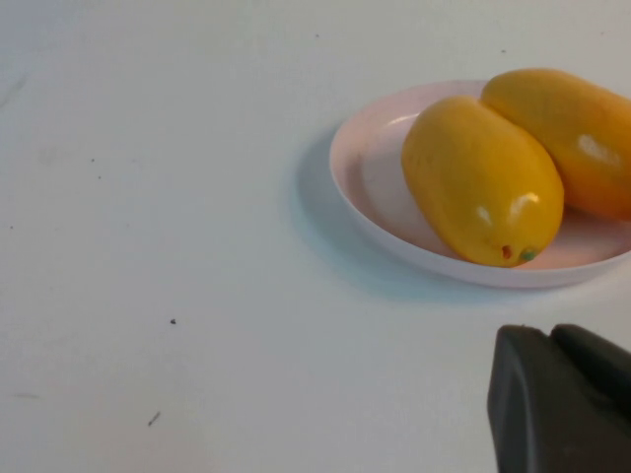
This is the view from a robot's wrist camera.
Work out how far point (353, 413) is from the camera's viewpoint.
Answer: 23.9 centimeters.
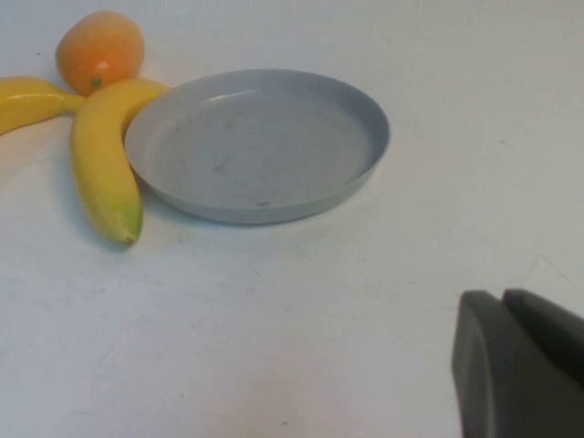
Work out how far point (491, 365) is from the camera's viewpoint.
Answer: 8.8 centimeters.
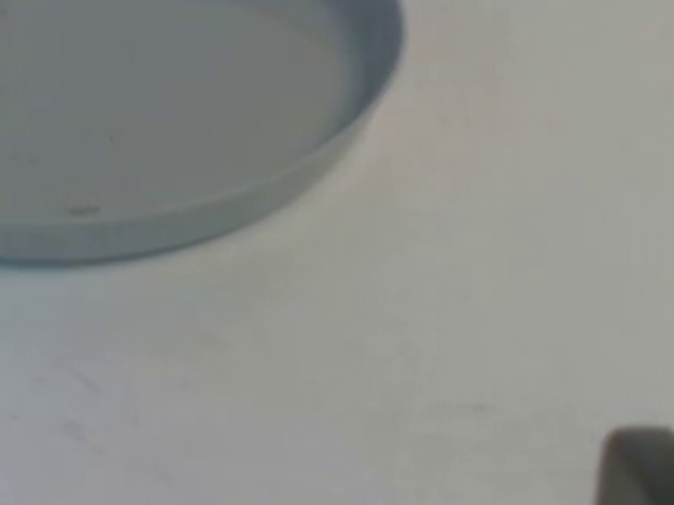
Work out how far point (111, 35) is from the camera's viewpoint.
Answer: 37.8 centimeters.
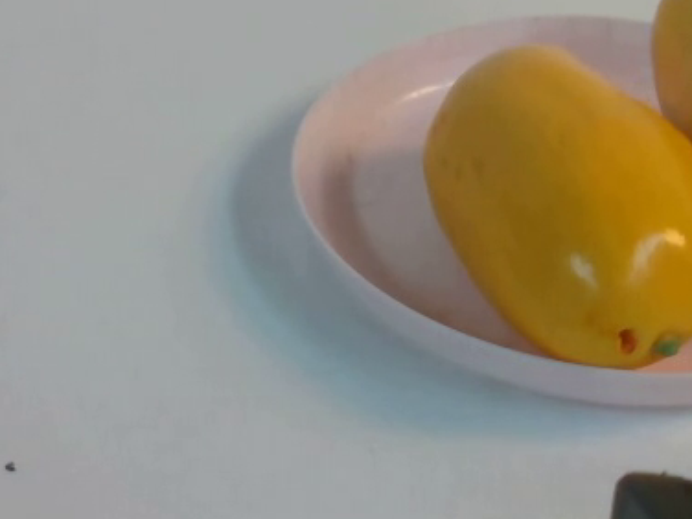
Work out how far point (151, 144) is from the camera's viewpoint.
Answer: 38.0 centimeters.
